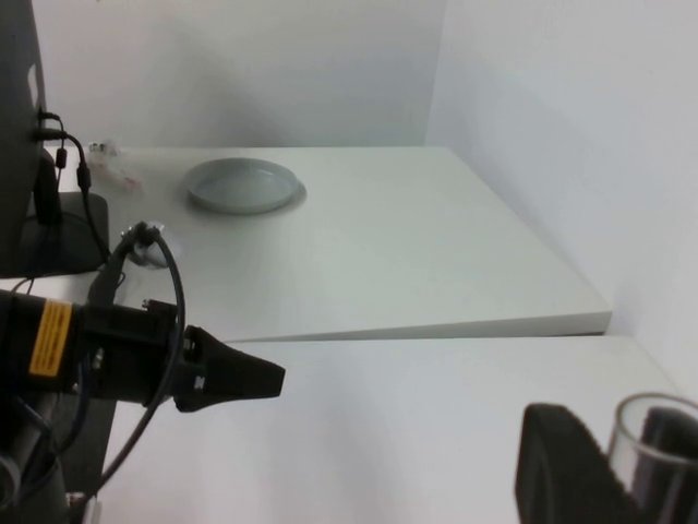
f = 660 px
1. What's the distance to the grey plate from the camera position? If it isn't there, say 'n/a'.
Somewhere near 125.3 cm.
